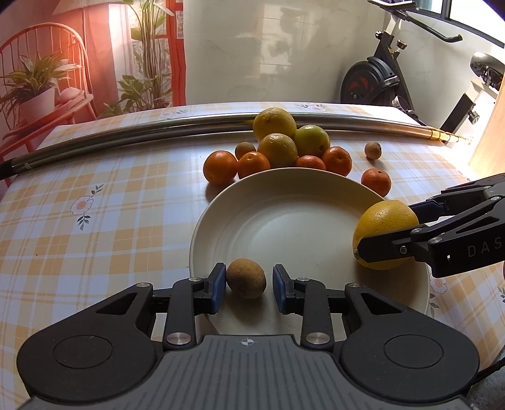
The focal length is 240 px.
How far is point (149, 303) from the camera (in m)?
0.083
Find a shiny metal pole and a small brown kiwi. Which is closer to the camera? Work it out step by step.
Shiny metal pole: at (126, 134), depth: about 29.3 cm
Small brown kiwi: at (246, 278), depth: about 14.2 cm
Compare the depths: 14.2 < 29.3
Answer: small brown kiwi
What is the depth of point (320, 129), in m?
0.270
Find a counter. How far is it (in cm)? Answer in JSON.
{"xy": [95, 221], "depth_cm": 20.8}
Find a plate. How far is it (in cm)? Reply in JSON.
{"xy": [284, 189], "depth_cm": 23.1}
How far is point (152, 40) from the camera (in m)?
0.728
